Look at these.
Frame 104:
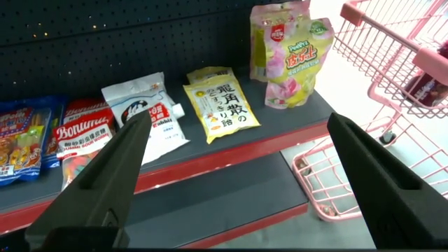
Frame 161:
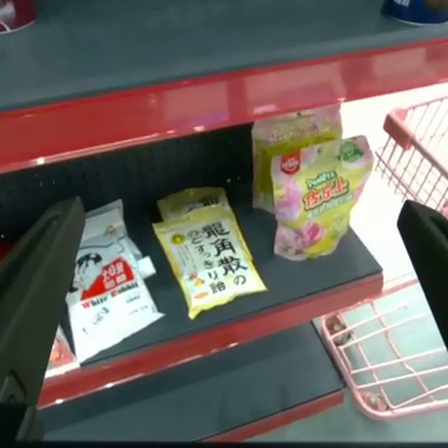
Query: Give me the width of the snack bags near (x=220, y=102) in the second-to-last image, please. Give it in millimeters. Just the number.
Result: 127
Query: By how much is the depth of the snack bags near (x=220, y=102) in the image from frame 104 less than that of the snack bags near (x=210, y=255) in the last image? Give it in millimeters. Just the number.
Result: 115
